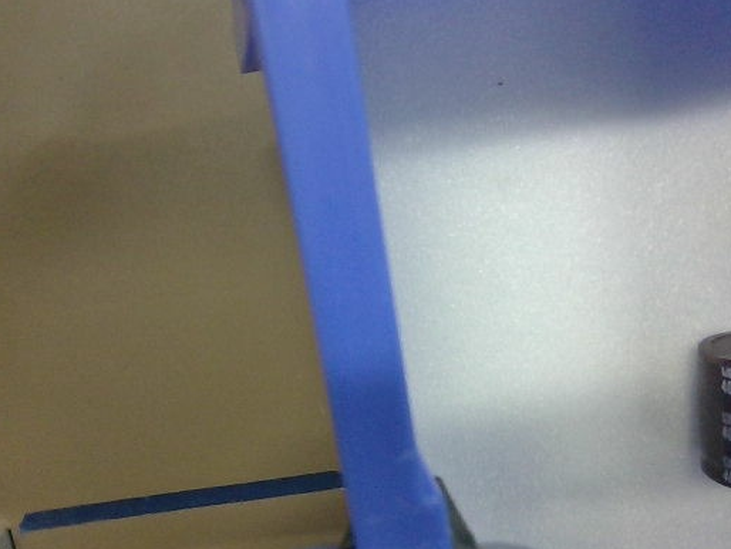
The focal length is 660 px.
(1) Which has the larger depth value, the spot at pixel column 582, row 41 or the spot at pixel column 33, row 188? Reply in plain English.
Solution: The farther one is the spot at pixel column 33, row 188.
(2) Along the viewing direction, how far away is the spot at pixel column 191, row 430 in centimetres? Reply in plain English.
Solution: Approximately 31.7 cm.
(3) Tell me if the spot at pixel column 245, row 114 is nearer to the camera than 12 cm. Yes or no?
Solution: no
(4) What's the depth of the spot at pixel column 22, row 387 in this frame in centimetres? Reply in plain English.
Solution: Somewhere near 30.5 cm.
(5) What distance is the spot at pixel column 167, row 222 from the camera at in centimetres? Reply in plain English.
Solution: Somewhere near 29.6 cm.
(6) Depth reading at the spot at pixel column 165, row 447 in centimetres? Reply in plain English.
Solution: Close to 31.8 cm.
